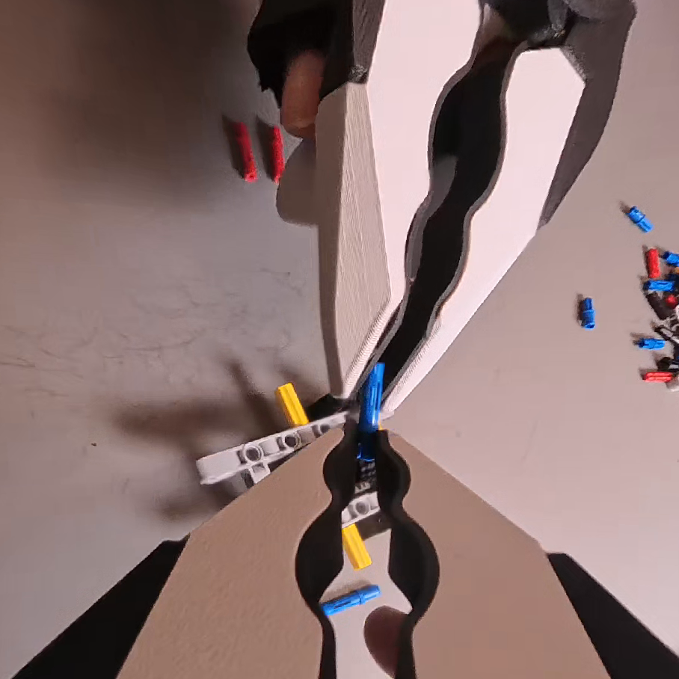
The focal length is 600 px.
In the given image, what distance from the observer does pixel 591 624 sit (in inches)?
2.88

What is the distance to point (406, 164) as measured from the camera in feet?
0.475

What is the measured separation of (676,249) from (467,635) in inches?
13.07

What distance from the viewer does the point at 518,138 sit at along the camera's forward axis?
164mm

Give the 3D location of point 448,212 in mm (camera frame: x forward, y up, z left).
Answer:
(162, 30, -28)

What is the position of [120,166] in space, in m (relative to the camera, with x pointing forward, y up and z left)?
(0.260, 0.062, 0.083)

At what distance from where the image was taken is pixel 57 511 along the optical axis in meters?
0.200

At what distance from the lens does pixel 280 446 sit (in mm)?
214

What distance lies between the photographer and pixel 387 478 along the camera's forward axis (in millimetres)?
122

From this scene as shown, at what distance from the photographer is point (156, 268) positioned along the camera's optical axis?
0.812 feet

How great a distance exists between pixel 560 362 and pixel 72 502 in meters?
0.220

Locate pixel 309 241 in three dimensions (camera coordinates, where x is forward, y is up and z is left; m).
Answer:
(0.273, 0.038, 0.011)

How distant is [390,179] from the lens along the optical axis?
5.61 inches

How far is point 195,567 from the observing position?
0.285 ft
